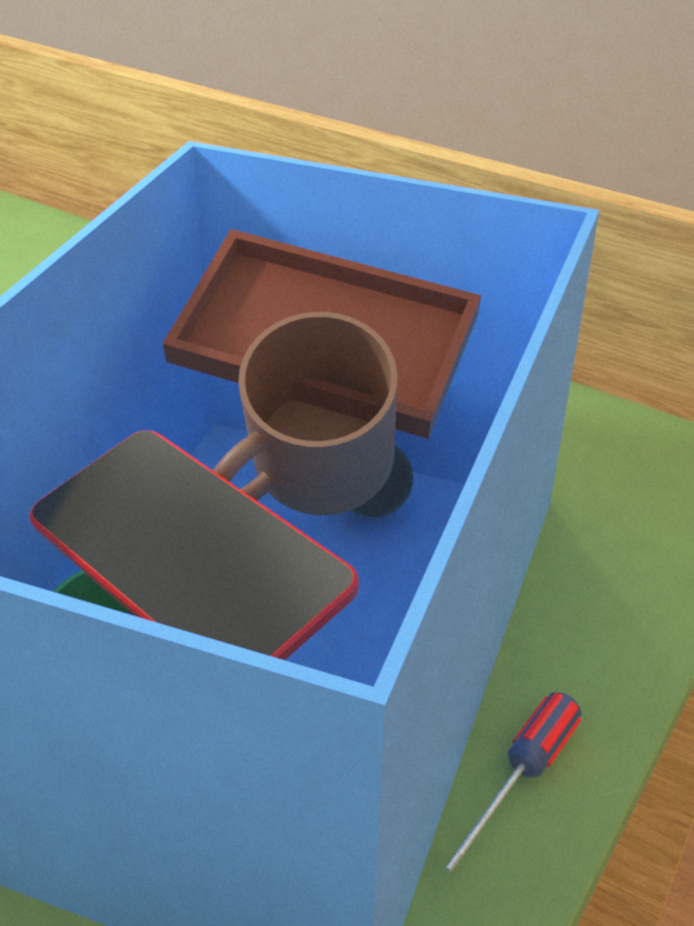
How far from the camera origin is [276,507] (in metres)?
0.762

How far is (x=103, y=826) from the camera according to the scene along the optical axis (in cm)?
47.2

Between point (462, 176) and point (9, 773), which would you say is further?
point (462, 176)

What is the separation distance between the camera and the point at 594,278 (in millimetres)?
887

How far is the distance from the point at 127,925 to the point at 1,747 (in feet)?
0.398

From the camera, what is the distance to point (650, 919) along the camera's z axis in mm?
1295

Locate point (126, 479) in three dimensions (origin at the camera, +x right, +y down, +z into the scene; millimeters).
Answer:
(-105, 8, 534)

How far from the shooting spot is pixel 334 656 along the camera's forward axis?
2.160 ft

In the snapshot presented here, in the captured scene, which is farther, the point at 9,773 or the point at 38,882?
the point at 38,882

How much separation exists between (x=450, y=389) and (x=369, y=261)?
102 millimetres

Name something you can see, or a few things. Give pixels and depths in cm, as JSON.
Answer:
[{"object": "mug", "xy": [314, 464], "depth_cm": 54.1}, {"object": "screwdriver", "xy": [532, 751], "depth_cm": 58.5}]

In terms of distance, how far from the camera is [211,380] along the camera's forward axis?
810 mm

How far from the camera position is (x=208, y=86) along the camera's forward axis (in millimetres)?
2638

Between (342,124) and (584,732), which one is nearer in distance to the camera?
(584,732)

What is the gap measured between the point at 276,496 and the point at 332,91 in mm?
2268

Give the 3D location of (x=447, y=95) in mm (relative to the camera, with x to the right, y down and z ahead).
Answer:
(244, -890, 2706)

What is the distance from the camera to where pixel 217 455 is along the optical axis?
806 mm

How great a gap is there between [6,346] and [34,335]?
0.96 inches
